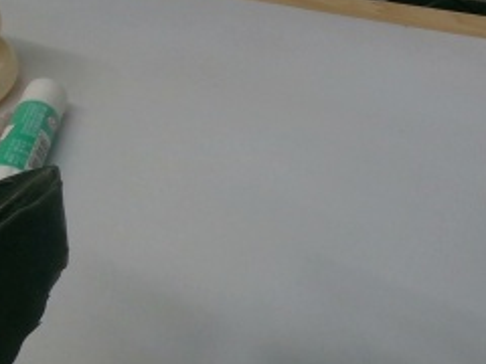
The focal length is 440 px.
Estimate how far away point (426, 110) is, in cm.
27.5
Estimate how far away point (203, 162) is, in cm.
24.5
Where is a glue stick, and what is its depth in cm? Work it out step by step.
Position in the image: (19, 154)
Edges: (2, 132), (45, 154)
Span in pixels = √((45 - 2)² + (154 - 132)²) = 48 px
Physical span ≈ 2.6 cm
Distance from the camera = focal length × physical span / span in pixels = 440 × 2.6 / 48 = 23.8 cm
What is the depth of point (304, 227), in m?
0.21
